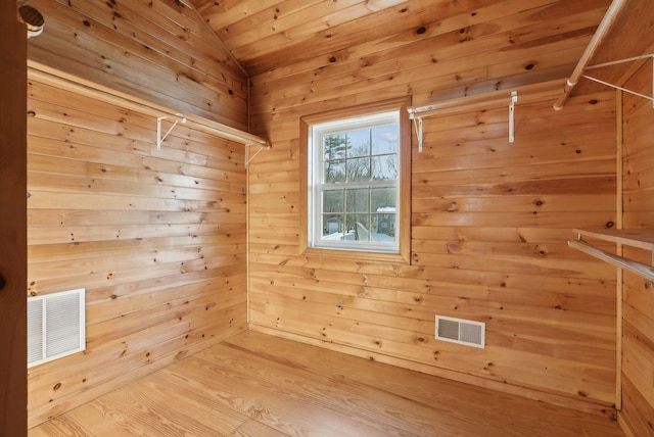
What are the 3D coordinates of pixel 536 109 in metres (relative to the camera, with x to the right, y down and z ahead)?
(1.37, -0.71, 1.95)

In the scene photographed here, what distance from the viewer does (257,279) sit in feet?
10.1

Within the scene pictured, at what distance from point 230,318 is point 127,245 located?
1.23 metres

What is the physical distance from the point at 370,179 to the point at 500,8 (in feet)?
4.84

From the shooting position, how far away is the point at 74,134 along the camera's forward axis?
183 centimetres

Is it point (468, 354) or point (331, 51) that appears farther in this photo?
point (331, 51)

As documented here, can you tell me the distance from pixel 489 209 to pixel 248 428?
6.74ft

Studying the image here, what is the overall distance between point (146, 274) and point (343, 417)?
1706 mm

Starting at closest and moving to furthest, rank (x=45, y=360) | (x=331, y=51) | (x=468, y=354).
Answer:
(x=45, y=360) → (x=468, y=354) → (x=331, y=51)

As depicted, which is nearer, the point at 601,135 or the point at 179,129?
the point at 601,135

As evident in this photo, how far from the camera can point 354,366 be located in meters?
2.38

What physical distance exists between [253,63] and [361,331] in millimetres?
2758

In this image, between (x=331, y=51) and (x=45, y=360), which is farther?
(x=331, y=51)

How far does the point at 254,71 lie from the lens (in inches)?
121

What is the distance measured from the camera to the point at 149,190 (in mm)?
2240

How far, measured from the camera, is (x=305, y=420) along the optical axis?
1.76 meters

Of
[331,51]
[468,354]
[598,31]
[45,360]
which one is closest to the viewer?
[598,31]

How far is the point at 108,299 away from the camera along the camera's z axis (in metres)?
2.00

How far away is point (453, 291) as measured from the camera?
2.19m

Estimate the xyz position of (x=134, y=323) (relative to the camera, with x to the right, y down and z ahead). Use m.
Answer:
(-1.40, 0.76, 2.15)

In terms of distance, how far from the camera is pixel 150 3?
2.28 metres

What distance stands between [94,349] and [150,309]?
1.31 ft

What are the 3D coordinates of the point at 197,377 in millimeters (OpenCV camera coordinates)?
(-954, 1173, 2195)
